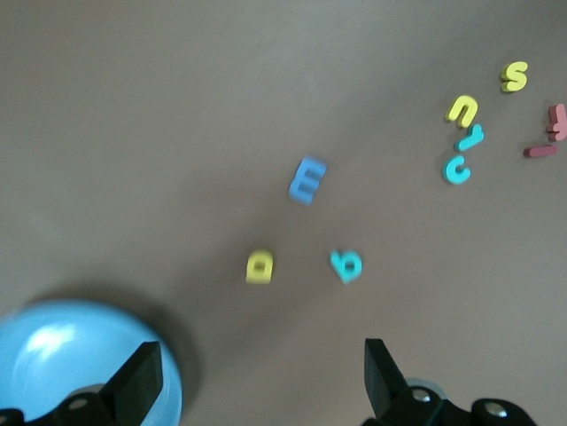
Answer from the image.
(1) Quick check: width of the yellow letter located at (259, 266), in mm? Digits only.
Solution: 26
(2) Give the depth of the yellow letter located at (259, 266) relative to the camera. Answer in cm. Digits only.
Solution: 33.7
